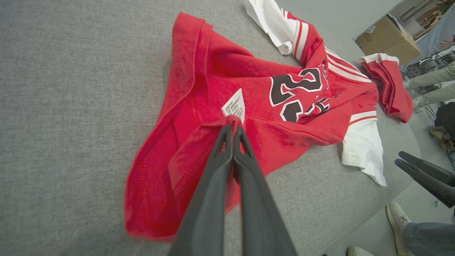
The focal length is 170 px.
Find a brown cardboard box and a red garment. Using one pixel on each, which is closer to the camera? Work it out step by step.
Brown cardboard box: at (391, 41), depth: about 90.8 cm
Red garment: at (379, 63), depth: about 36.7 cm
Comparison: 36.7 < 90.8
Answer: red garment
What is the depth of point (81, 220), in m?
0.099
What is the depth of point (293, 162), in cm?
18.7
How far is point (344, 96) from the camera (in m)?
0.236
